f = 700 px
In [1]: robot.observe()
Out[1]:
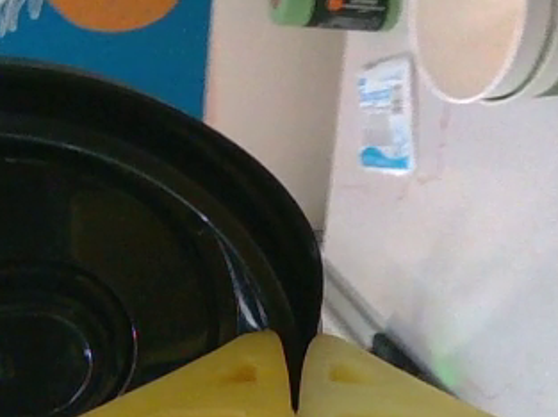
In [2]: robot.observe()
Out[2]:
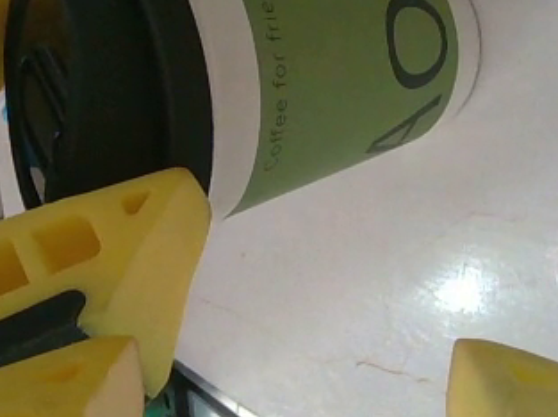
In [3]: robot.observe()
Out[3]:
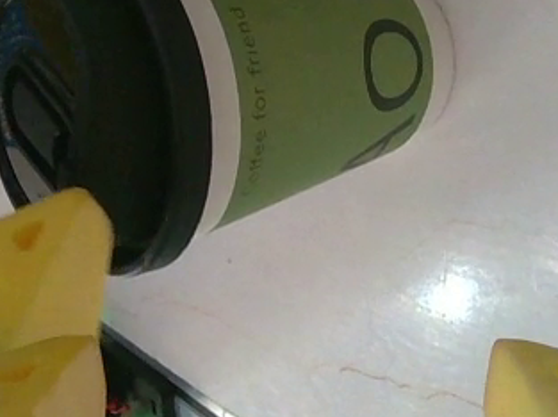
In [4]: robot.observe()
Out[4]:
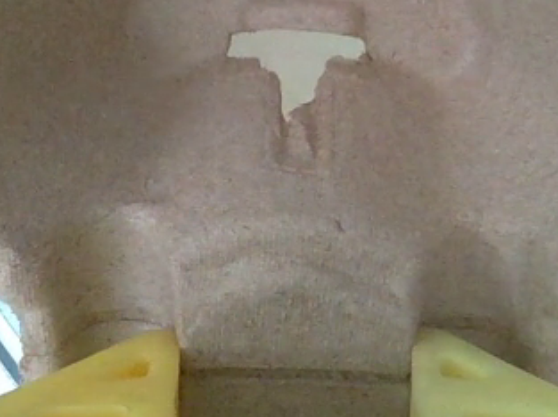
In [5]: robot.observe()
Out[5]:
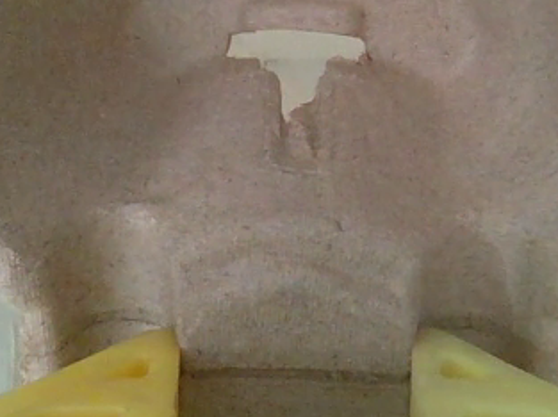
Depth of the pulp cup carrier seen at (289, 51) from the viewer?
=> ~11.4 cm
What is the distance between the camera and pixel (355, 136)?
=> ~9.7 cm
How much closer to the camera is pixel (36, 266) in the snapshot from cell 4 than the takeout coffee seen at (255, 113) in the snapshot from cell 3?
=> 7.2 cm
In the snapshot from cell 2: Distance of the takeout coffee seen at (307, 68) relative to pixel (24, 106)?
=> ~7.0 cm
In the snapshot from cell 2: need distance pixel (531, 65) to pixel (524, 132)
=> ~2.1 cm
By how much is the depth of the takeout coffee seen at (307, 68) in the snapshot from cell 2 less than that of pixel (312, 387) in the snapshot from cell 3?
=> 17.3 cm
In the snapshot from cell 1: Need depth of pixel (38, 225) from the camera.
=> ~9.6 cm
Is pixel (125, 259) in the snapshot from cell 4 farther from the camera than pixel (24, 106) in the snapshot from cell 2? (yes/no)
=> No
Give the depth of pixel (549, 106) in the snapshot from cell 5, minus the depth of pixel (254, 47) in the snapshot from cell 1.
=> -65.4 cm
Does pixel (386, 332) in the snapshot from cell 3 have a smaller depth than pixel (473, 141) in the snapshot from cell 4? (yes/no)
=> No
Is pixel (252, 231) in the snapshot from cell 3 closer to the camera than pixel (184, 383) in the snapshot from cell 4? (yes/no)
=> No
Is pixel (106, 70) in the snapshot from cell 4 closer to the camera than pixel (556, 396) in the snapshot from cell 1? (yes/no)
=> Yes
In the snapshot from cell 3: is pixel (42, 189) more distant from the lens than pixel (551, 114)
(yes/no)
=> No
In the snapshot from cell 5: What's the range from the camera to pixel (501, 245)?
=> ~9.3 cm
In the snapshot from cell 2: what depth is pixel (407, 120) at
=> ~20.2 cm
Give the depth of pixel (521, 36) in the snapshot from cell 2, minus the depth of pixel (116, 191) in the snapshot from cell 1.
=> 10.9 cm
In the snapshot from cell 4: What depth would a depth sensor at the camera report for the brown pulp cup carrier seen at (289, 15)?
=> ~11.0 cm
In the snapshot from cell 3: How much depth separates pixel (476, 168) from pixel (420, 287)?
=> ~3.4 cm
